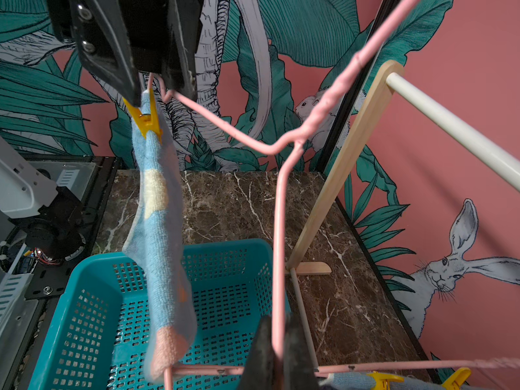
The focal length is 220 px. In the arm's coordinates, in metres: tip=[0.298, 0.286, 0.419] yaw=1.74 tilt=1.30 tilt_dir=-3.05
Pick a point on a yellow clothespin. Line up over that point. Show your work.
Yellow clothespin: pixel (383, 378)
Going straight down, the gripper lands at: (276, 325)
Error right in the picture ≈ 0.157 m
Error up in the picture ≈ 0.016 m, after correcting for the viewing angle (in raw pixels, the point is below the landing spot)
Picture right, in the arm's axes = (cos(yaw), sin(yaw)) = (cos(1.74), sin(1.74)) = (-0.168, 0.986)
Picture up, in the arm's axes = (-sin(yaw), cos(yaw)) = (-0.986, -0.168)
Move = error right × picture right + error up × picture up = 0.157 × (-0.168, 0.986) + 0.016 × (-0.986, -0.168) = (-0.042, 0.152) m
Target = tip + move = (0.298, 0.286) + (-0.042, 0.152) = (0.256, 0.438) m
Distance to move = √((-0.042)² + 0.152²) = 0.158 m
Lined up before moving (within 0.02 m)? 0.158 ≥ 0.02, so no
